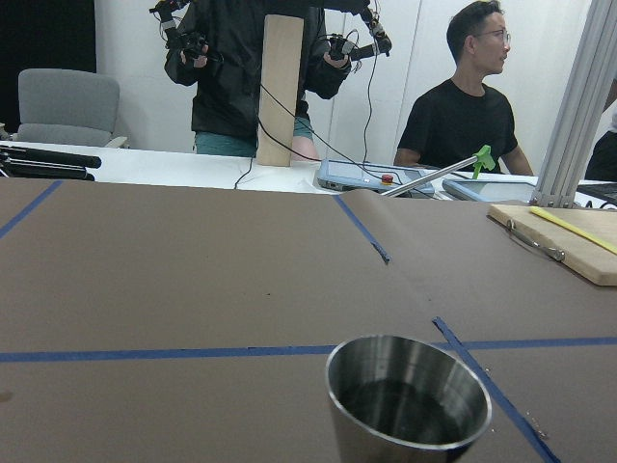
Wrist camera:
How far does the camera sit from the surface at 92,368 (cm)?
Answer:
29.1 cm.
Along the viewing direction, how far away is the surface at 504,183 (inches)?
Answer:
50.5 in.
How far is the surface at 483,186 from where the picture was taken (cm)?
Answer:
121.8 cm.
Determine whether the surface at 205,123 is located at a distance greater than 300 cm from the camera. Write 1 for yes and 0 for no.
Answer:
0
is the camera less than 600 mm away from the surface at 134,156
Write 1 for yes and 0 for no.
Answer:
0
